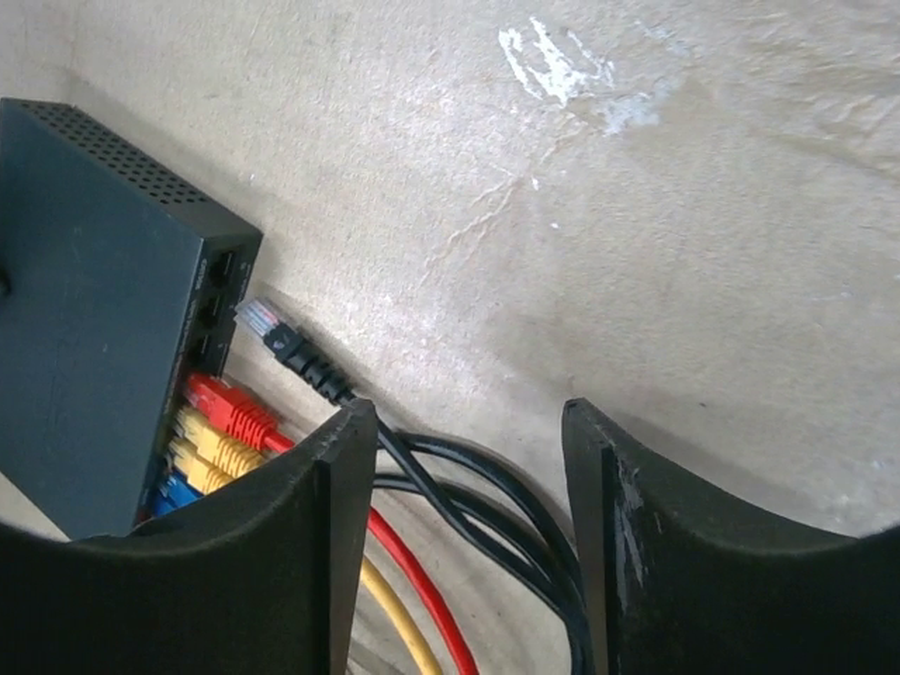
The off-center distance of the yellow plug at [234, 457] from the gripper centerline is 3.2 inches to the left.
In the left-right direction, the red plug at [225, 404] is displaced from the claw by 3.2 inches to the left.
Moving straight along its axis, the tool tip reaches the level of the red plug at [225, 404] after 1.7 inches.
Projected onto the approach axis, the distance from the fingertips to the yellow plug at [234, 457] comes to 1.3 inches.
